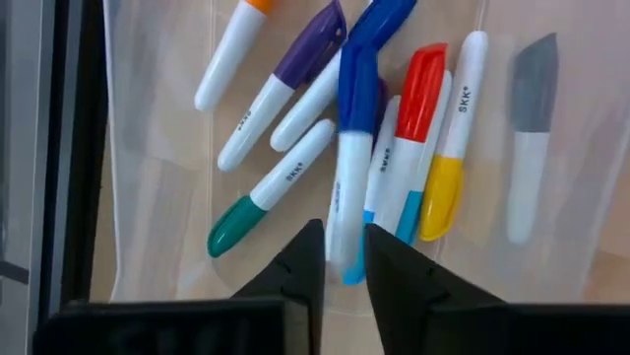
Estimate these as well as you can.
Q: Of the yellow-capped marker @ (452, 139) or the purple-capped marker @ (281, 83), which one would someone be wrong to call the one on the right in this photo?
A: the purple-capped marker
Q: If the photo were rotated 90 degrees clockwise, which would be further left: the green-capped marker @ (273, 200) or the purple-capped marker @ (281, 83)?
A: the green-capped marker
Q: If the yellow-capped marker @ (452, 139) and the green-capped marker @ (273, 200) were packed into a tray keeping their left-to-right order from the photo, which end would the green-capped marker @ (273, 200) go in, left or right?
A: left
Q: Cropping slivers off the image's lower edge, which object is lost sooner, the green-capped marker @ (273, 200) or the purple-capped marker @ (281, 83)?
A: the green-capped marker
